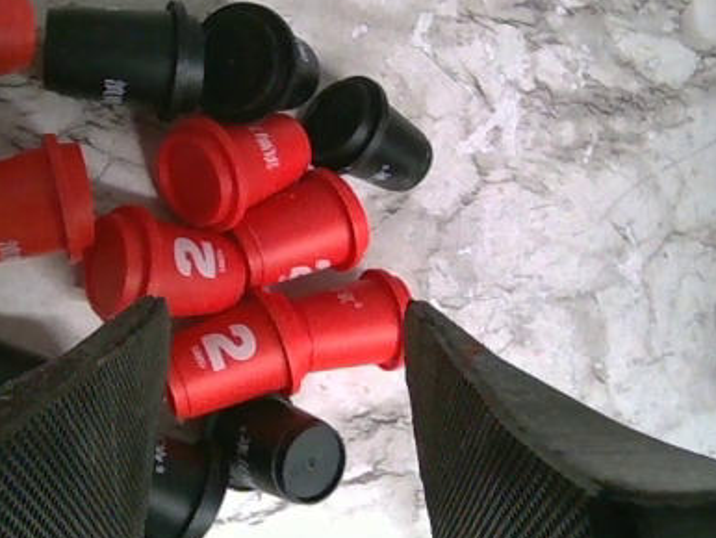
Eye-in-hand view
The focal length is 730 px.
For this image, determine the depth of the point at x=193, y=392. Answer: 21.4 cm
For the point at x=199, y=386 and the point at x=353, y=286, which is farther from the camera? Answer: The point at x=353, y=286
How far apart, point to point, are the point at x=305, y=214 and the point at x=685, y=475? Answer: 17.4 cm
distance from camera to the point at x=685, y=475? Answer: 6.9 cm
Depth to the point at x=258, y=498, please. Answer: 25.6 cm
